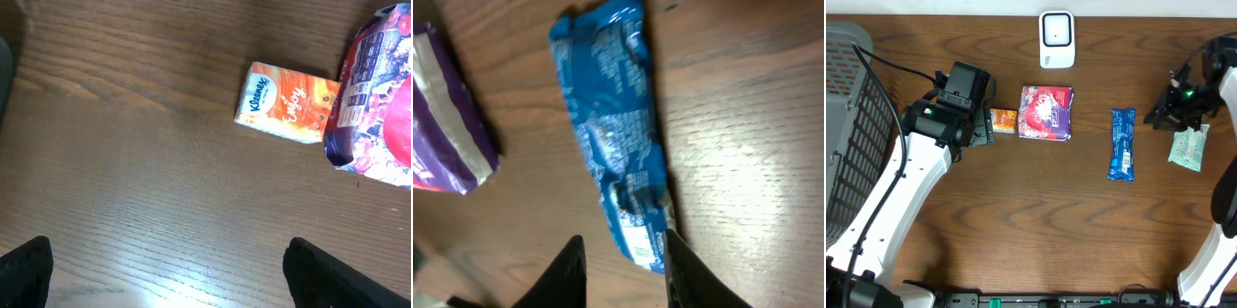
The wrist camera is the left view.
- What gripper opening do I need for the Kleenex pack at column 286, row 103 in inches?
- Approximately 2.9 inches.
